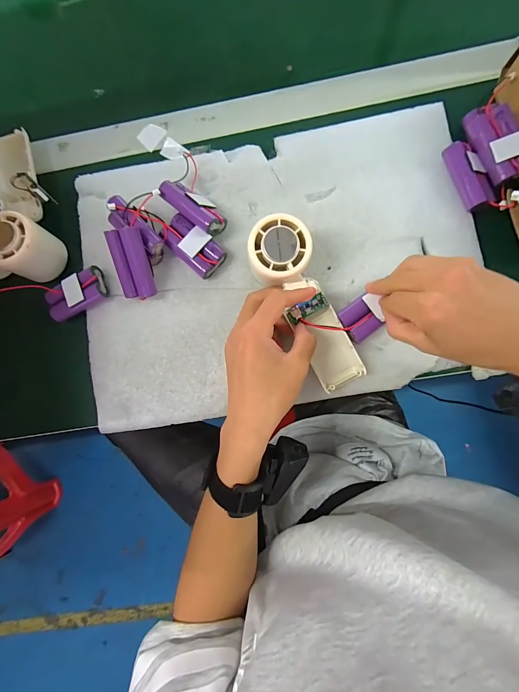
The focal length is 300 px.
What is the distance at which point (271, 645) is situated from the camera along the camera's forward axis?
0.696 feet

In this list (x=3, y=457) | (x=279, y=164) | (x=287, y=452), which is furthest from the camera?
(x=3, y=457)

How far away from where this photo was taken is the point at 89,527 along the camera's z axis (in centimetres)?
104.4

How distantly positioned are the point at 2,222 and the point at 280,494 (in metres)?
0.379

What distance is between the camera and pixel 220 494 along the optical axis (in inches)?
10.24

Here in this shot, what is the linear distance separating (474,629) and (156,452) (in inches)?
18.50

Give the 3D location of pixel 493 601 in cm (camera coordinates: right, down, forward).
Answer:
(12.9, 14.0, 16.7)

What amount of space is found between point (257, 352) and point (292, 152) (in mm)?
230

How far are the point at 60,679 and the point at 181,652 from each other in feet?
4.533

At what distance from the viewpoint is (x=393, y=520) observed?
0.298m

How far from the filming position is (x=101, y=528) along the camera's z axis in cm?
105.6

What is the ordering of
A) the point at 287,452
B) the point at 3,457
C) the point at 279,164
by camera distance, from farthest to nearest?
the point at 3,457 > the point at 279,164 > the point at 287,452

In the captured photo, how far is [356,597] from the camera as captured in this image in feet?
0.739

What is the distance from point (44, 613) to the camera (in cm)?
102.1

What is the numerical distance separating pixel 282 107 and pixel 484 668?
1.598 ft

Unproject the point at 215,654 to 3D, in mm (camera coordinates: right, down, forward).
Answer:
(-36, 251, 246)

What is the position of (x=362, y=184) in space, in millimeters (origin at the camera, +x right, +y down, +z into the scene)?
(108, -169, 317)

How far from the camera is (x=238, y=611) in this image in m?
0.284

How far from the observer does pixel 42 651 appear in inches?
41.34

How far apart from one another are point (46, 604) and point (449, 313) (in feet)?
4.862

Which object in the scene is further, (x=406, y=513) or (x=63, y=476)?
(x=63, y=476)

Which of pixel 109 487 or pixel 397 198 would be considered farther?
pixel 109 487

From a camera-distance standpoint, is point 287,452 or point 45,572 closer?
point 287,452
